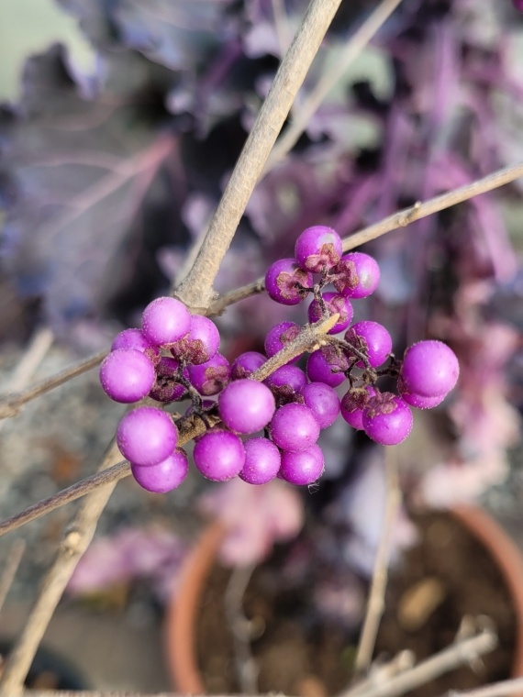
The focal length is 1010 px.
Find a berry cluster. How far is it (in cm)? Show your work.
Location: (284, 391)
Edges: (119, 424), (444, 344)
Span in the image = √((444 − 119)² + (424 − 344)²) = 335 px
Physical span ≈ 2.1 cm
Distance = focal length × physical span ÷ span in the image = 1010 × 2.1 ÷ 335 = 6.3 cm
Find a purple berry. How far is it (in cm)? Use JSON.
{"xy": [147, 436], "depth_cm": 5.9}
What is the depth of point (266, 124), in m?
0.07
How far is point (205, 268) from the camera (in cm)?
6.8
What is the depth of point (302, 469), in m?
0.06
